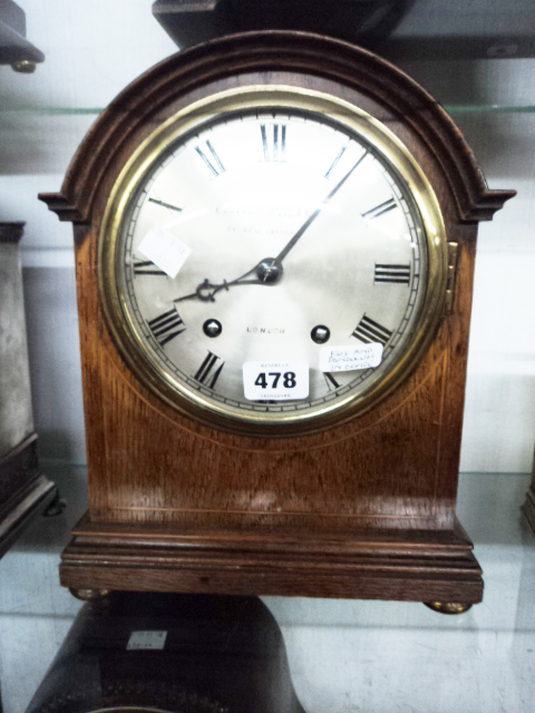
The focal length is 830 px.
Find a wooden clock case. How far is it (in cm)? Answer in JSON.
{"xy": [294, 481], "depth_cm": 46.8}
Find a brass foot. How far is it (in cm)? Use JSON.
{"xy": [448, 607], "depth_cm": 46.6}
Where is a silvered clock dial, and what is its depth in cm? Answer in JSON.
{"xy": [271, 261], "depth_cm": 44.2}
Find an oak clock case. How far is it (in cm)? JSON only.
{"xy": [269, 295], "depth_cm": 44.7}
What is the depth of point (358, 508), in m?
0.470
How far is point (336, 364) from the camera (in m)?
0.454
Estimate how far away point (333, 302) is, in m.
0.447
